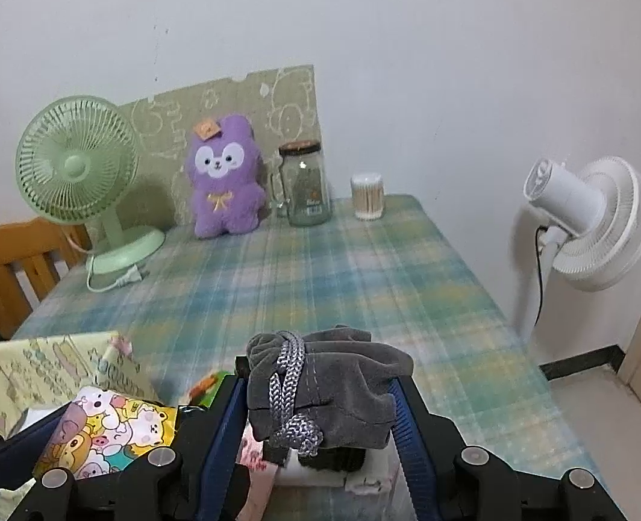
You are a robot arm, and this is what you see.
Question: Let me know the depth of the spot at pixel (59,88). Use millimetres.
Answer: about 590 mm

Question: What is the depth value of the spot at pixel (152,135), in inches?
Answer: about 26.4 in

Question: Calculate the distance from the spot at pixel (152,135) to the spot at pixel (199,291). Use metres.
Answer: about 0.387 m

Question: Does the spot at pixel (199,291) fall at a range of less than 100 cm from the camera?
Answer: yep

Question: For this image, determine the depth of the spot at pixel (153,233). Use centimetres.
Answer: about 68.6 cm

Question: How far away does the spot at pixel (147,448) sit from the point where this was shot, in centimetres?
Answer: about 10.6 cm

